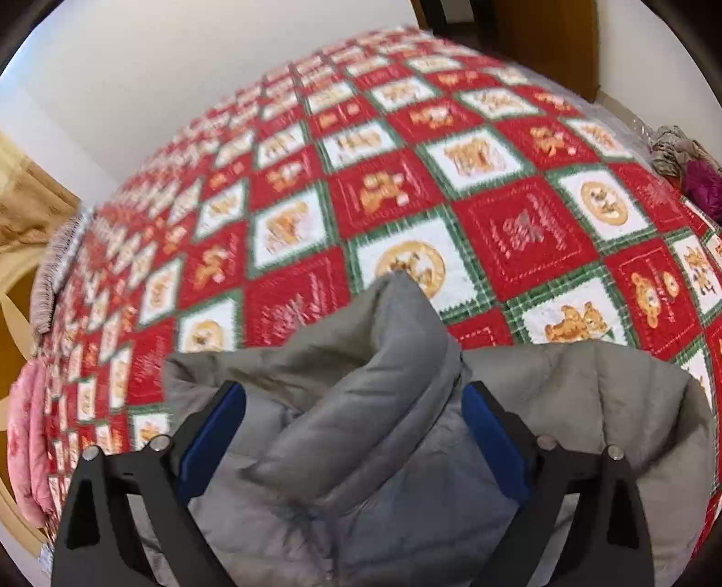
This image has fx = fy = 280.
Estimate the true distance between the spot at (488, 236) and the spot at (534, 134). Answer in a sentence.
My estimate is 15.5 cm.
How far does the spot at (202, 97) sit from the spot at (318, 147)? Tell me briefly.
Best guess: 132.1 cm.
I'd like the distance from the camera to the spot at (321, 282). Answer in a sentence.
The spot at (321, 282) sits about 20.5 cm away.
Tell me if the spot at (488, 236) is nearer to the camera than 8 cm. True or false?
false
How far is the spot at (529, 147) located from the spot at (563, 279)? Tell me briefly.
Somewhere around 14.5 cm.
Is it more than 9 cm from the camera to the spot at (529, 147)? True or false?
true
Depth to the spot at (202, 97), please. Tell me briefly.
About 100.5 cm.
